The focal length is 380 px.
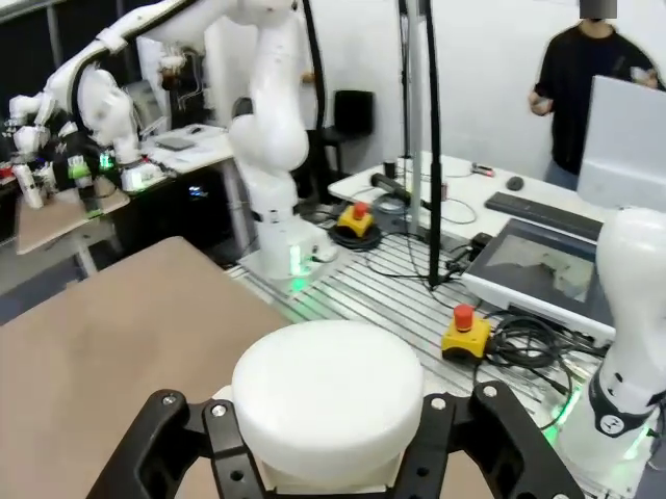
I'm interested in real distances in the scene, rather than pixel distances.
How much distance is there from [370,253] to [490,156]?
1935 mm

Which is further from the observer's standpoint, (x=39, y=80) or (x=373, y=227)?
(x=39, y=80)

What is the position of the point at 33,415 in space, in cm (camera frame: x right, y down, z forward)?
(-48.6, 26.0, 44.0)

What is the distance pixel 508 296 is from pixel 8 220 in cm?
444.2

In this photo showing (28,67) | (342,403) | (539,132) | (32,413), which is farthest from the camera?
(28,67)

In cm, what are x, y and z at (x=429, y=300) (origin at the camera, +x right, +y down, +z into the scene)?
(22.4, 10.0, 83.1)

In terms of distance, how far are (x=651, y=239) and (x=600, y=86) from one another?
661mm

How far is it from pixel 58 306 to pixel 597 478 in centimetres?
109.0

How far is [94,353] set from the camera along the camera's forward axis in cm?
56.4

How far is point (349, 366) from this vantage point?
0.105 meters

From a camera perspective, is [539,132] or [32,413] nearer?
[32,413]

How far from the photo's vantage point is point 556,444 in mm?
475

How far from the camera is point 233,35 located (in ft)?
12.180

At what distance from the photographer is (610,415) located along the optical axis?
1.225ft

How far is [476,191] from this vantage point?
1.205 meters

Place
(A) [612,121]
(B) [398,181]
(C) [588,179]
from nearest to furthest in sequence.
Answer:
(A) [612,121], (C) [588,179], (B) [398,181]

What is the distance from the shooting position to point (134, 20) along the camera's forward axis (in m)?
0.518

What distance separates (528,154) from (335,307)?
2107mm

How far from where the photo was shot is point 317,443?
8.3 centimetres

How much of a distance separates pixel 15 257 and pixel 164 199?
217.3 centimetres

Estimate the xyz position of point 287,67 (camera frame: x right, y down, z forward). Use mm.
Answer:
(-88, -393, 712)

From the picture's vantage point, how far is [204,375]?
0.522 metres

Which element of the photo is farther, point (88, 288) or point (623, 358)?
point (88, 288)
